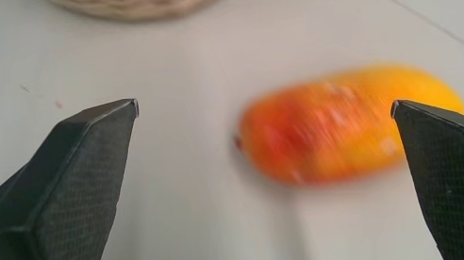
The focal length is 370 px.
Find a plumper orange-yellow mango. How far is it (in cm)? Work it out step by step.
Location: (323, 131)
Edge pixels: (246, 154), (456, 93)
Size in pixels = √((456 - 246)² + (154 - 93)²) = 219 px
Real size ≈ 10.8 cm
Depth = focal length × real size / size in pixels = 370 × 10.8 / 219 = 18.2 cm
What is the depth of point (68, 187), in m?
0.06
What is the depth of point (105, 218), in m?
0.08
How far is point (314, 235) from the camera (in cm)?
17.9
